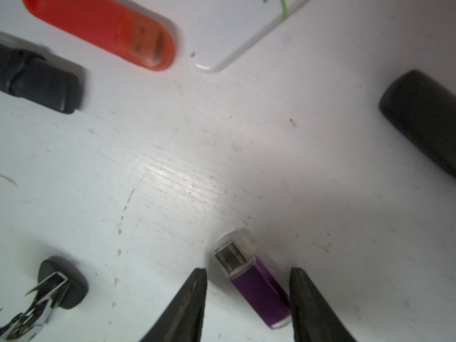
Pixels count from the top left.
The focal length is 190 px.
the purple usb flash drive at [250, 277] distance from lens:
91 mm.
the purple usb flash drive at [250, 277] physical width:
17 mm.
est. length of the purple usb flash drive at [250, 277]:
52 mm.
